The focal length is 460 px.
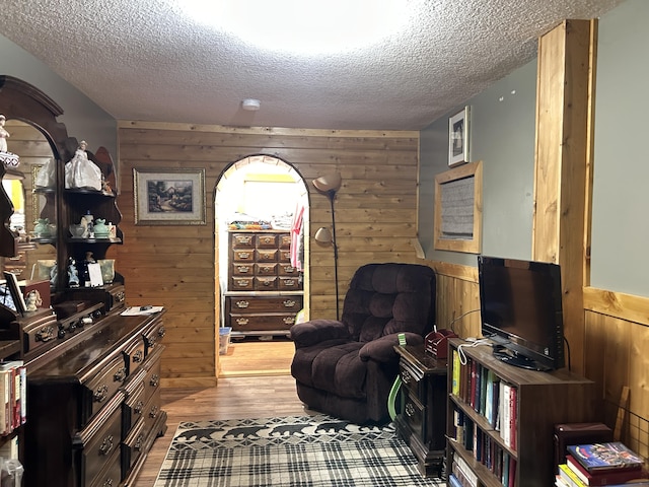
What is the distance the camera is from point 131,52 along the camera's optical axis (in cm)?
244

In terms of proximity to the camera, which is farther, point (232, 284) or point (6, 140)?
point (232, 284)

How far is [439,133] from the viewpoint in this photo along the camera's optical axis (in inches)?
151

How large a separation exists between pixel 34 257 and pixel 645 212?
9.09 feet

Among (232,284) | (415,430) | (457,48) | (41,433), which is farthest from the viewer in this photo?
(232,284)

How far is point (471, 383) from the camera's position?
2.31m

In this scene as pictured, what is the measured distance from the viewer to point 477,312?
3135mm

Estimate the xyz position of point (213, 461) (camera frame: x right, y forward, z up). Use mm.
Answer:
(-693, 2842, -1357)

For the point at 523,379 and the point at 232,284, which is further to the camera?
the point at 232,284

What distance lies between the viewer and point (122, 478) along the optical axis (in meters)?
2.36

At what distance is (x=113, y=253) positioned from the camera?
4.00m

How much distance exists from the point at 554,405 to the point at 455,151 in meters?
2.08

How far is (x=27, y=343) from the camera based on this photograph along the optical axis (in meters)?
1.82

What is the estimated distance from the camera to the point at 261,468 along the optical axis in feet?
9.07

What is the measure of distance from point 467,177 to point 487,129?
1.25ft

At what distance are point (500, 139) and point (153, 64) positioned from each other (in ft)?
6.95

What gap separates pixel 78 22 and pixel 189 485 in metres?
2.45

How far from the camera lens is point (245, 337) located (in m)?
5.74

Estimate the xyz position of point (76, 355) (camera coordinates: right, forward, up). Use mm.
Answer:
(-1114, 2047, -503)

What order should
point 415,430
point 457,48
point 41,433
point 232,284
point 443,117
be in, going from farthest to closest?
point 232,284, point 443,117, point 415,430, point 457,48, point 41,433

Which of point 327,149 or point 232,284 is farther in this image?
point 232,284

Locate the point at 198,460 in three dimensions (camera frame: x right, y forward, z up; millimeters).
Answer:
(-790, 2852, -1355)

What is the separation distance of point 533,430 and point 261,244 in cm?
434
